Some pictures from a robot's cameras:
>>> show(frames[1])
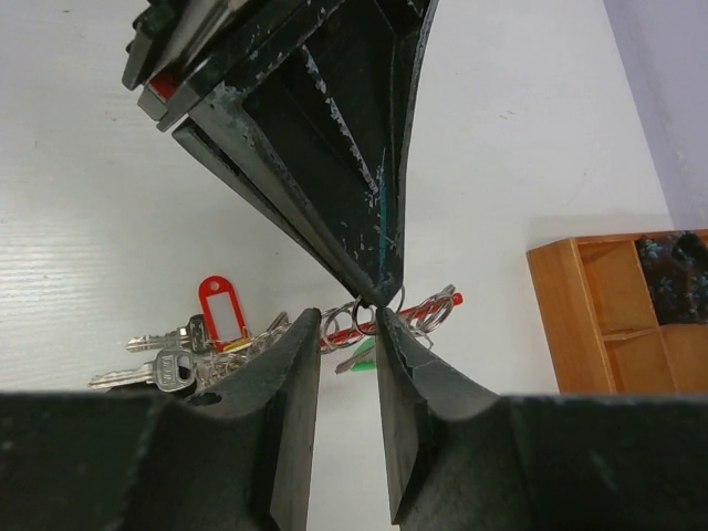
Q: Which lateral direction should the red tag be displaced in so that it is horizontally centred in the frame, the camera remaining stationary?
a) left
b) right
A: b
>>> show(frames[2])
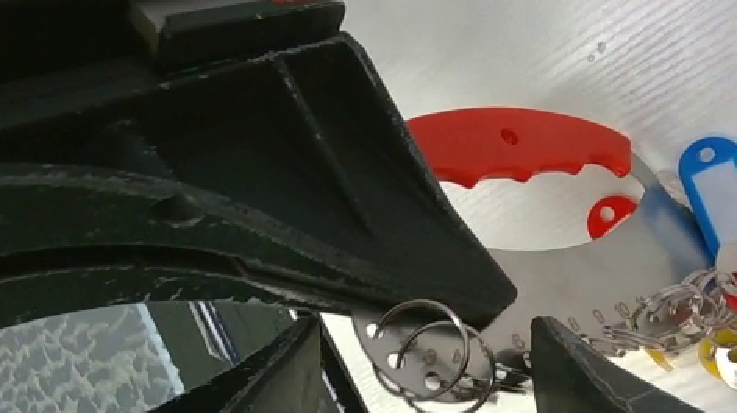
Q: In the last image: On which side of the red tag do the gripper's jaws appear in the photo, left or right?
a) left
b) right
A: a
